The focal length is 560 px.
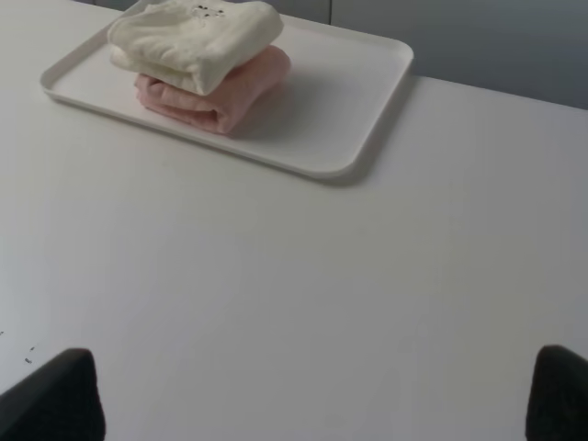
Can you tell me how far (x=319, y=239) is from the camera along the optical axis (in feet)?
1.536

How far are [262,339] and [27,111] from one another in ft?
1.114

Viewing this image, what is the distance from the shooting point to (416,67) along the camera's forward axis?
70.3 centimetres

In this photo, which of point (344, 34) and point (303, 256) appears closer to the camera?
point (303, 256)

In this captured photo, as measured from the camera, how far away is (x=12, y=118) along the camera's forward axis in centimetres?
54.4

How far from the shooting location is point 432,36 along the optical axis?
0.671 metres

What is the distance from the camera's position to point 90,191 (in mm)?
493

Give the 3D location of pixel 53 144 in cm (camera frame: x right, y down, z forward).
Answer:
(-22.6, -7.3, 52.8)

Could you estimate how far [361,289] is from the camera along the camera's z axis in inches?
17.18

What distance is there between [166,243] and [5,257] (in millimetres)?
125

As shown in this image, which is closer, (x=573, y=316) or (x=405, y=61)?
(x=573, y=316)

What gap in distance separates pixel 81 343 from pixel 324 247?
7.79 inches

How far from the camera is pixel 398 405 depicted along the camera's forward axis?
379 mm

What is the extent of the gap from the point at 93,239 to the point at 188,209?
3.18 inches

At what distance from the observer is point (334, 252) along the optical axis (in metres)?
0.459

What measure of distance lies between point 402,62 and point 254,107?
18.1 cm

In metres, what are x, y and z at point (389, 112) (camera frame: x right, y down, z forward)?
(0.096, -0.114, 0.580)

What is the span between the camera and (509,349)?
409 mm

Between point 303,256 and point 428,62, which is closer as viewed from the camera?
point 303,256

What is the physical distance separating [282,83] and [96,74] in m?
0.197

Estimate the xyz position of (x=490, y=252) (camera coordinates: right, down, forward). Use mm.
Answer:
(160, 24, 466)
